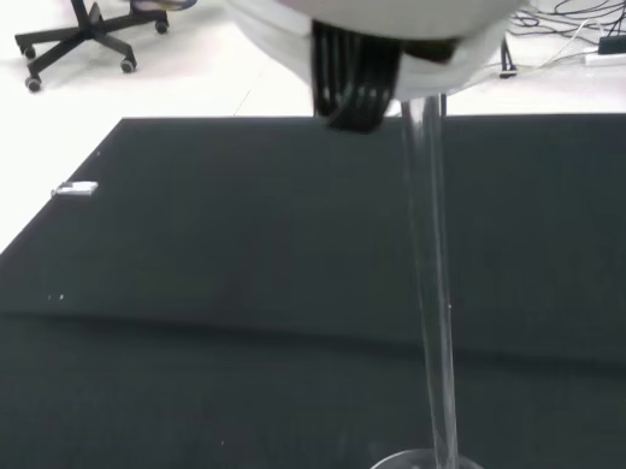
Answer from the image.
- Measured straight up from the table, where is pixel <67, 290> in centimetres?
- About 0.0 cm.
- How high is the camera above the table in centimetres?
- About 37.8 cm.
